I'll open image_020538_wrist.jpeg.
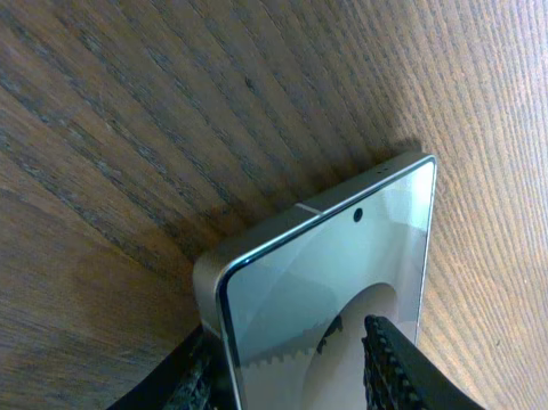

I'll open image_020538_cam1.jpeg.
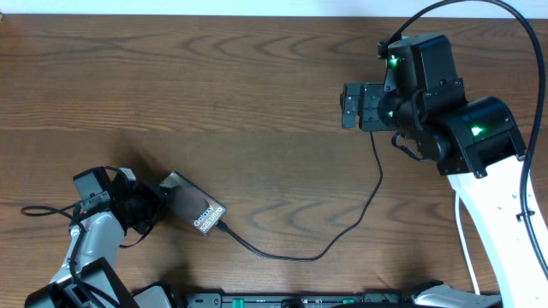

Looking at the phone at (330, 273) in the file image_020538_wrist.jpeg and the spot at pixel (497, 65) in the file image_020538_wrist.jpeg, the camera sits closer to the phone at (330, 273) in the file image_020538_wrist.jpeg.
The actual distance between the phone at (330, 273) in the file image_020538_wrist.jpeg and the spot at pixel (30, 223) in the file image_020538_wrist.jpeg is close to 62 millimeters.
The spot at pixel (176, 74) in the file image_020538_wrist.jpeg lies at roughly 74 millimeters from the camera.
